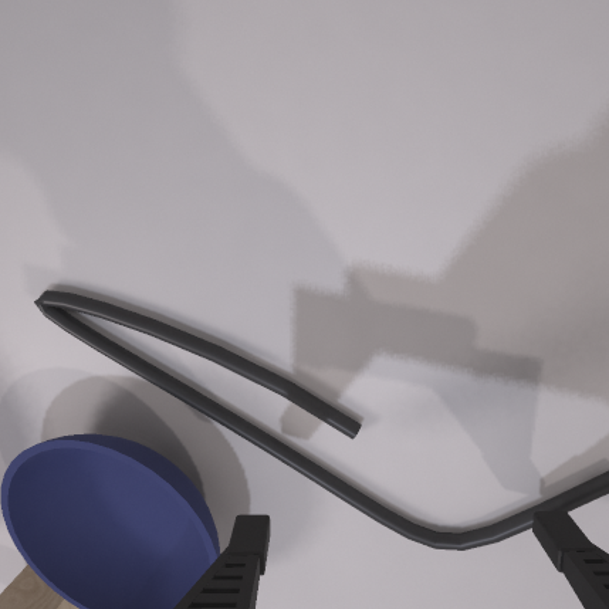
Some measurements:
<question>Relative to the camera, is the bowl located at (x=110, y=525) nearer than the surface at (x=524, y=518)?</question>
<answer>No.</answer>
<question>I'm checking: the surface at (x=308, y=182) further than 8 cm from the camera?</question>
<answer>Yes.</answer>
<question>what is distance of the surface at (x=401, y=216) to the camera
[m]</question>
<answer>~0.145 m.</answer>
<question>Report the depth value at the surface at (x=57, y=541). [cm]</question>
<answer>~21.2 cm.</answer>
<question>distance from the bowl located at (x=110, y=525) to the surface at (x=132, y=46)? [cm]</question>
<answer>~17.2 cm.</answer>
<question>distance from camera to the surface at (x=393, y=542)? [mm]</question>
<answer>~186 mm.</answer>
